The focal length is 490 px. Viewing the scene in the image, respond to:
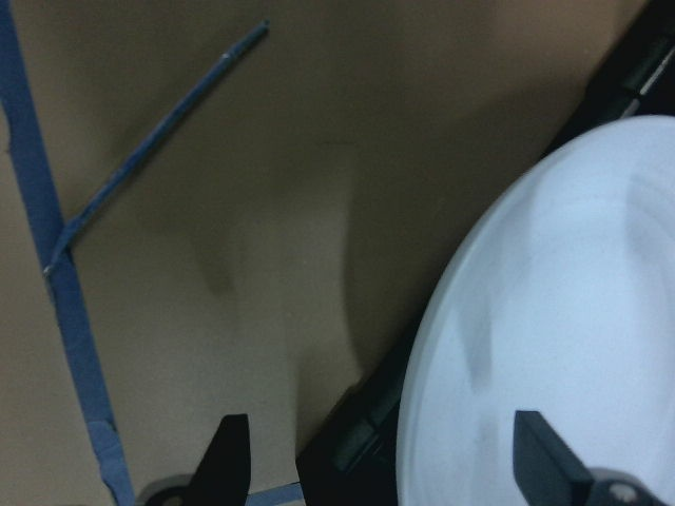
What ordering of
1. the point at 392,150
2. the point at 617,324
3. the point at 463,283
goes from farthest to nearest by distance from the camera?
the point at 617,324 → the point at 392,150 → the point at 463,283

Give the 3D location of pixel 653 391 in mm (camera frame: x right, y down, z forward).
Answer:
(142, 62, 221)

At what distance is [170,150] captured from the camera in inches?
6.11

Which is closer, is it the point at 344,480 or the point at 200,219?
the point at 200,219

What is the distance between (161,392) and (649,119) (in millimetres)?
190

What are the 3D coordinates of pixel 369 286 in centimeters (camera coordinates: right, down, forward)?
(1.2, 1.2, 19.3)

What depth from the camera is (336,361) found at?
0.20 m

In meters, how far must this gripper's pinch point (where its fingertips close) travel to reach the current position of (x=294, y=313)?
0.05

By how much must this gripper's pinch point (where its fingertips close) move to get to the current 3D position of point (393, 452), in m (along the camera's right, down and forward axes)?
(0.009, 0.021, 0.033)

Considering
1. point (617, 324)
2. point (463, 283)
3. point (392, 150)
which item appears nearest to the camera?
point (463, 283)

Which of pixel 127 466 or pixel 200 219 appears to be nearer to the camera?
pixel 200 219

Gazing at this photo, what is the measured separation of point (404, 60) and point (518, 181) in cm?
5.7

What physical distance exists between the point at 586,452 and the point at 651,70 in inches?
6.17

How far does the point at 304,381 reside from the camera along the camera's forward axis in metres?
0.20

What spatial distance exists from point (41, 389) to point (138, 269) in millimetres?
56

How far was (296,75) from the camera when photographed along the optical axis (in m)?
0.16

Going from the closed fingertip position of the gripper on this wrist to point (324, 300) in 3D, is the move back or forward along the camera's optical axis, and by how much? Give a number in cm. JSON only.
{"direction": "forward", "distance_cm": 2.9}

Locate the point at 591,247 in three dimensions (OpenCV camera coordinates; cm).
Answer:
(9.7, -0.3, 18.8)

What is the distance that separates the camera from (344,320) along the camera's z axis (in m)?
0.20

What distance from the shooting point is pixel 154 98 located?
0.15 m

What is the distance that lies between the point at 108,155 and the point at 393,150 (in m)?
0.09

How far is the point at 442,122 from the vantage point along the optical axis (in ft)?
0.58

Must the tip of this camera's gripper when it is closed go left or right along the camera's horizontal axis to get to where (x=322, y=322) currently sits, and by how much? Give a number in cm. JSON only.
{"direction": "left", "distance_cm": 2.0}

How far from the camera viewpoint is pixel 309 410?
0.675ft

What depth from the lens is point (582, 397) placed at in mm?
209

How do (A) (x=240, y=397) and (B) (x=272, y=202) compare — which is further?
(A) (x=240, y=397)
